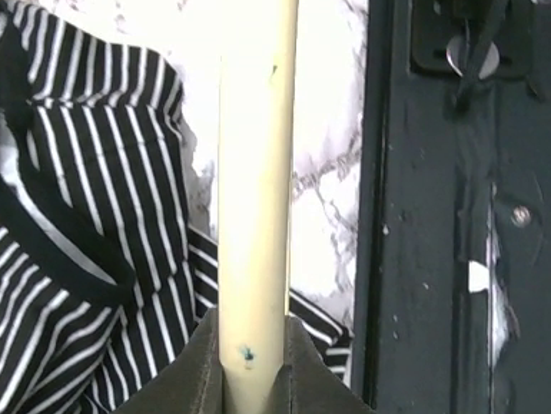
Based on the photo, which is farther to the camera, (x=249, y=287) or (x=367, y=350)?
(x=367, y=350)

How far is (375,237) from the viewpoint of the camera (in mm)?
305

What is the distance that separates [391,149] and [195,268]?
129mm

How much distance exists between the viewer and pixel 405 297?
295 mm

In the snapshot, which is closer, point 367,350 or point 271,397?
point 271,397

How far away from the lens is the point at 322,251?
0.301 m

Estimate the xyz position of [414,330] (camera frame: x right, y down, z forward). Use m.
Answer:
(0.073, 0.065, 0.289)

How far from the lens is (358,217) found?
30.8cm

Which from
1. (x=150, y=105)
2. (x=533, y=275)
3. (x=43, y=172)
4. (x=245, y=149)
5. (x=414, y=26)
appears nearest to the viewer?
(x=245, y=149)

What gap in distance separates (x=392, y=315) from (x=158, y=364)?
12.4 centimetres

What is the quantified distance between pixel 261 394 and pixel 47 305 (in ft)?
0.459

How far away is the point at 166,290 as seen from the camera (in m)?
0.261

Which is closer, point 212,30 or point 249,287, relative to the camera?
point 249,287

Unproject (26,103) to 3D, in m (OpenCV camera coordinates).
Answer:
(-0.110, -0.045, 0.254)

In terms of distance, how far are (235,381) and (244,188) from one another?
3.5 cm

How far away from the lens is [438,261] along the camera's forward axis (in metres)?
0.301

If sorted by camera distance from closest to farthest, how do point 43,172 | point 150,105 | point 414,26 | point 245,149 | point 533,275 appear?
point 245,149
point 43,172
point 150,105
point 533,275
point 414,26

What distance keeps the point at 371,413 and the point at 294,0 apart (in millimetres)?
68

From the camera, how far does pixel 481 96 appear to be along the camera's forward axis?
32.8 centimetres

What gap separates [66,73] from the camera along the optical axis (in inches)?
10.90

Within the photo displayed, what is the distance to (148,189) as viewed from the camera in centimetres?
25.6

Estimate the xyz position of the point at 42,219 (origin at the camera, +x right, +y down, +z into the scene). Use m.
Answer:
(-0.097, 0.006, 0.236)

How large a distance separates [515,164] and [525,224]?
0.036 meters
